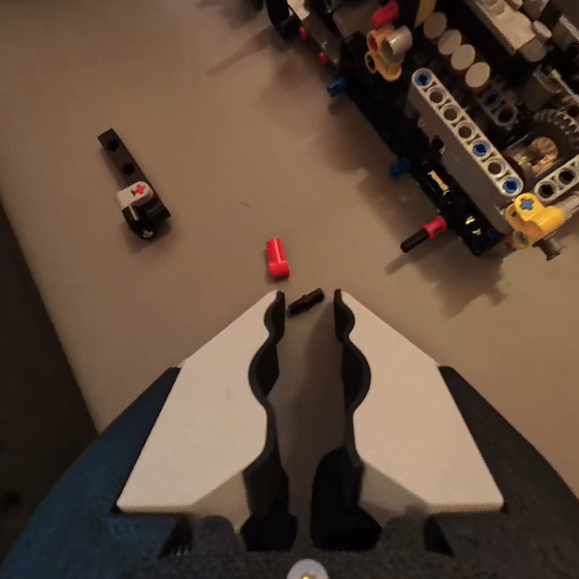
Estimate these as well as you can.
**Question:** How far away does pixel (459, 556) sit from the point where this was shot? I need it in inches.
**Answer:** Its depth is about 1.9 inches.

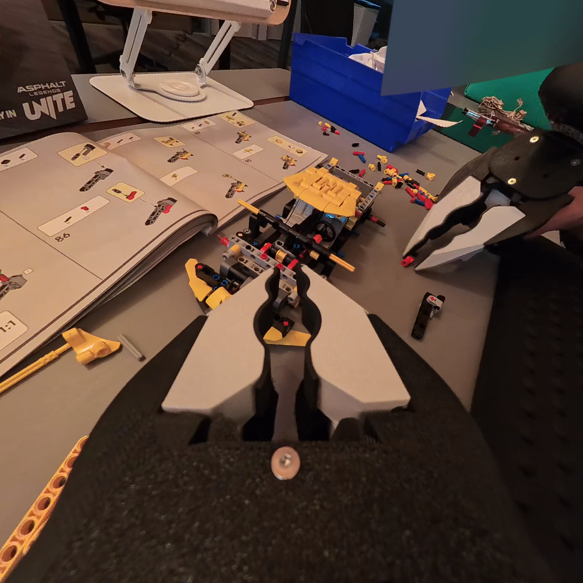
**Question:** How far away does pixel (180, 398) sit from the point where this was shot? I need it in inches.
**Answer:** Its depth is about 2.6 inches.

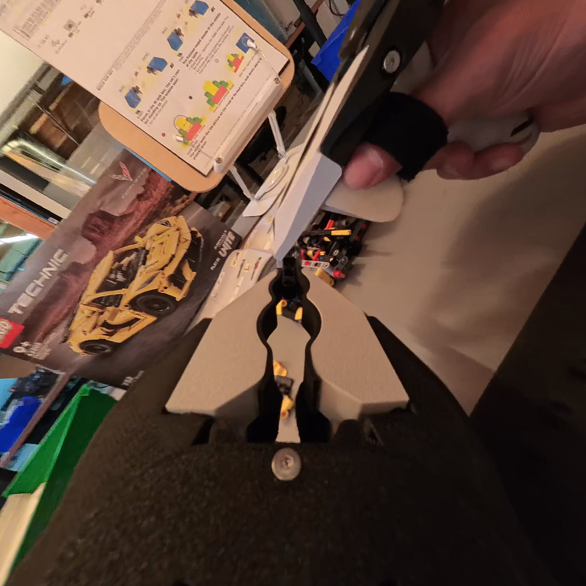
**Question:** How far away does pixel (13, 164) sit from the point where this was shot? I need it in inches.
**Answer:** Its depth is about 123.7 inches.

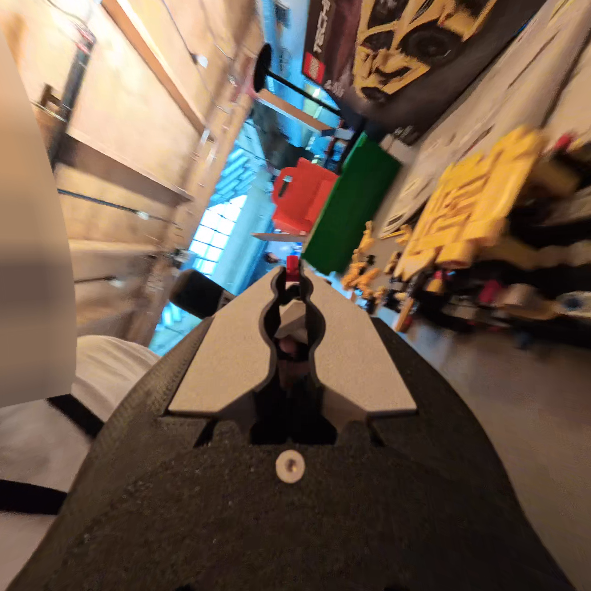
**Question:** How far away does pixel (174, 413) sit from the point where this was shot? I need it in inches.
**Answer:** Its depth is about 2.5 inches.

